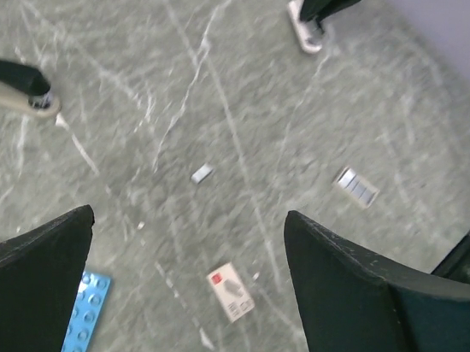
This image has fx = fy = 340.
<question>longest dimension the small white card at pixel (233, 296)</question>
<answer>5.3 cm</answer>
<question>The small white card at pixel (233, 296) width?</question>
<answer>3.0 cm</answer>
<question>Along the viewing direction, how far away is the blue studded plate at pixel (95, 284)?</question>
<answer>32.8 cm</answer>
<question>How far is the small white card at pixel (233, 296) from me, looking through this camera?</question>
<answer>35.2 cm</answer>
